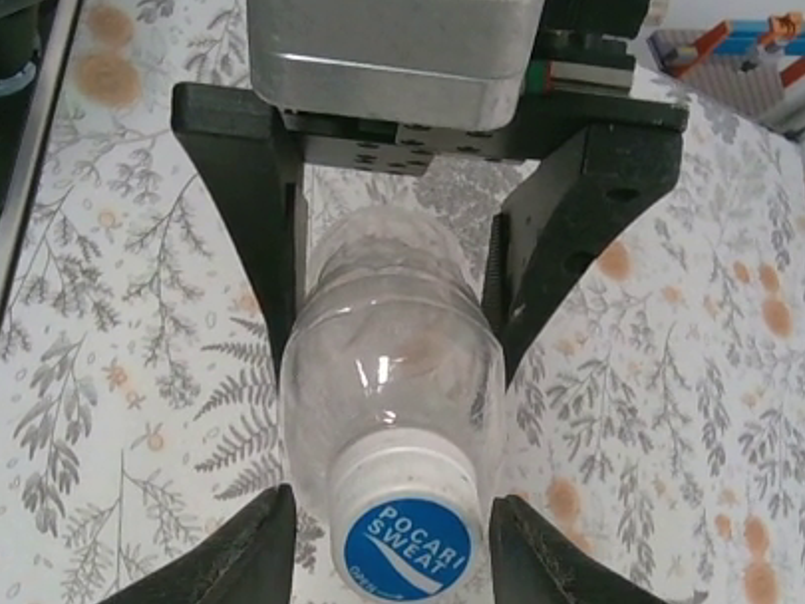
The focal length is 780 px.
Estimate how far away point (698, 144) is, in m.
0.76
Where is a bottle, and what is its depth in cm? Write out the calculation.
Location: (392, 374)
Edges: (283, 405), (501, 405)
Apparent span = 501 - 283 = 218 px
Physical span ≈ 5.3 cm
Distance = focal length · physical span / apparent span = 780 · 5.3 / 218 = 19.0 cm
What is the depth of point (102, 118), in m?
0.48
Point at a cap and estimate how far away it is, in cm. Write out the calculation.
Location: (406, 531)
Edges: (395, 428), (414, 602)
Apparent span = √((414 - 395)² + (602 - 428)²) = 175 px
Physical span ≈ 3.4 cm
Distance = focal length · physical span / apparent span = 780 · 3.4 / 175 = 15.2 cm
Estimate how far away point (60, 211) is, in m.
0.45
